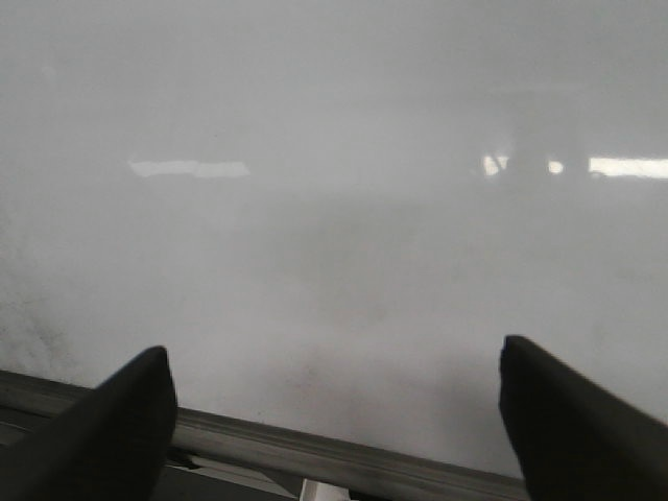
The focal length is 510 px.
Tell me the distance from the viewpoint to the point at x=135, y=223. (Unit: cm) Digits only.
23.6
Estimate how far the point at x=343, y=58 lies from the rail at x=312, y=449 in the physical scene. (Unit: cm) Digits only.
16.1
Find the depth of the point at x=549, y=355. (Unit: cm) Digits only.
10.4
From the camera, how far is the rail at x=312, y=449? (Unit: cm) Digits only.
22.3
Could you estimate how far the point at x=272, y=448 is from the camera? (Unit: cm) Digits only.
22.8
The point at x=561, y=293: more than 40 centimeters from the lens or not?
no
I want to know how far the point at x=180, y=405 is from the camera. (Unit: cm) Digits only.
25.0
